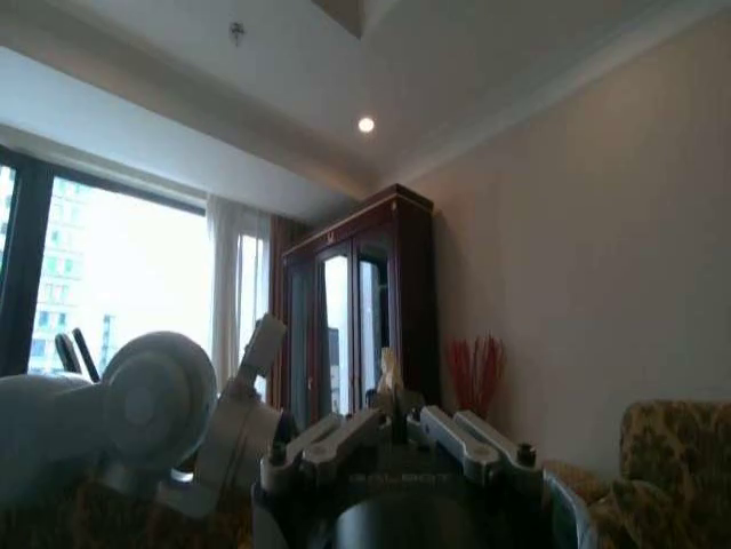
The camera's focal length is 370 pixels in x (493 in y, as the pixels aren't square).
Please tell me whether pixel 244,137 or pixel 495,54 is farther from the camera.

Pixel 244,137

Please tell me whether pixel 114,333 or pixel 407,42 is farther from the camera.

Pixel 114,333

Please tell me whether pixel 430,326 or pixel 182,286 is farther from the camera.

Pixel 182,286

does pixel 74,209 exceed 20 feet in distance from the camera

No

